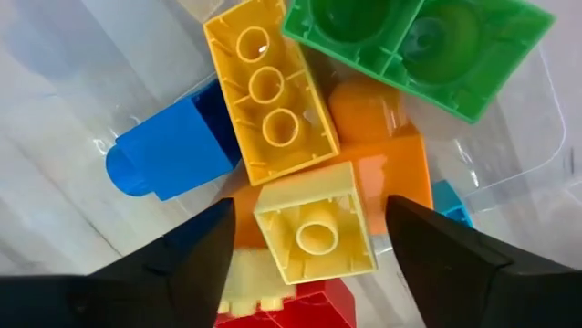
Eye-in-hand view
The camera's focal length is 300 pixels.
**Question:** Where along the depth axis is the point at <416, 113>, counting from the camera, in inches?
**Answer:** Depth: 5.0 inches.

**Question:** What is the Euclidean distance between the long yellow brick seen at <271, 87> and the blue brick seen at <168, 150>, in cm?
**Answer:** My estimate is 4.5 centimeters.

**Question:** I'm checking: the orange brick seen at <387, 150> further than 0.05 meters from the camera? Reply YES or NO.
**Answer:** YES

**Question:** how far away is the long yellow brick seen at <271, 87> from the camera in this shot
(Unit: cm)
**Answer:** The camera is 10.4 centimeters from the long yellow brick seen at <271, 87>.

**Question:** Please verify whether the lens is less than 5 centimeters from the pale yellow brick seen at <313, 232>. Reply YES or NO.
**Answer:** NO

